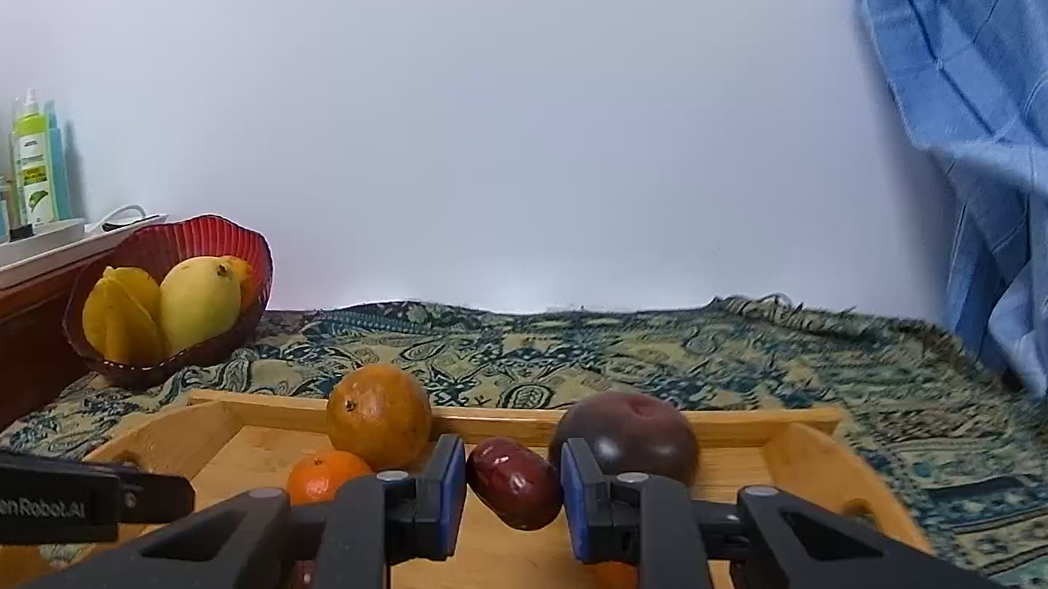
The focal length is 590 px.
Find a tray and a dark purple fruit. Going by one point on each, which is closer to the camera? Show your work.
Tray: pixel (233, 443), depth ≈ 31.3 cm
Dark purple fruit: pixel (628, 429), depth ≈ 23.3 cm
Depths: 23.3 < 31.3
Answer: dark purple fruit
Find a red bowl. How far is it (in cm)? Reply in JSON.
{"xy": [155, 247], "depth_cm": 55.9}
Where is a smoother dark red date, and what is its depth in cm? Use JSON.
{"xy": [510, 479], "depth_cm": 13.1}
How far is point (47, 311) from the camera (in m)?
0.460
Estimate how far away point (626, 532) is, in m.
0.096
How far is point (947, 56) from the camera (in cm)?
47.8
